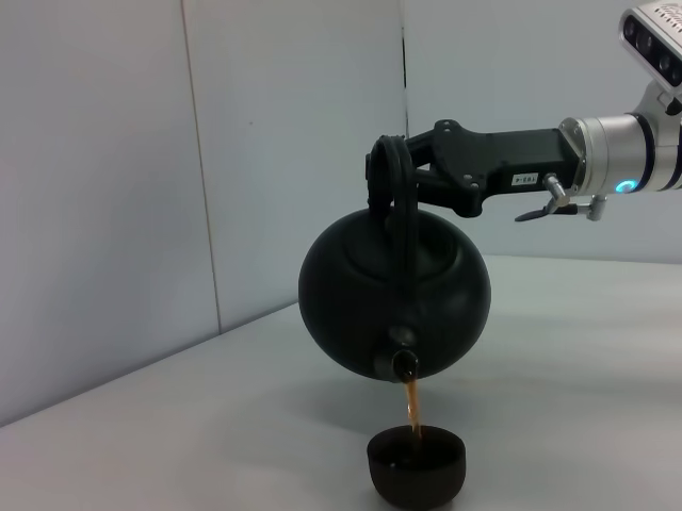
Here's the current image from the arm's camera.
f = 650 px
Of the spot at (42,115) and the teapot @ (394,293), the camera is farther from the spot at (42,115).
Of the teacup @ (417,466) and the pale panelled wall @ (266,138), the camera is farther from the pale panelled wall.
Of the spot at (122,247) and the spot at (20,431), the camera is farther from the spot at (122,247).
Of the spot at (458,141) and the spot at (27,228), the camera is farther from the spot at (27,228).
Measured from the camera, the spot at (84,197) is 54.1 cm away.
